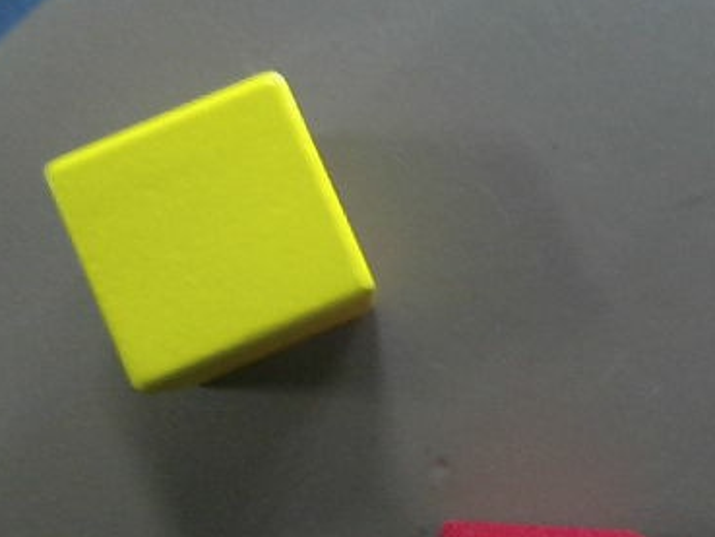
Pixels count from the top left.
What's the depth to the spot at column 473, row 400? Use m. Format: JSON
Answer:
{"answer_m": 0.218}
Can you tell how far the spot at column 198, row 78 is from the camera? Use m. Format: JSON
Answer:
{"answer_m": 0.230}
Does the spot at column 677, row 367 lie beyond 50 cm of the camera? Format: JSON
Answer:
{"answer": false}
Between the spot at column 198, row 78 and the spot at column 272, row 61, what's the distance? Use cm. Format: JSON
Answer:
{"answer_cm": 1.9}
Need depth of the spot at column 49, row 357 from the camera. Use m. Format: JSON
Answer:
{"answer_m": 0.222}
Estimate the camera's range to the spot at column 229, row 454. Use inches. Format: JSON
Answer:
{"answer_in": 8.6}
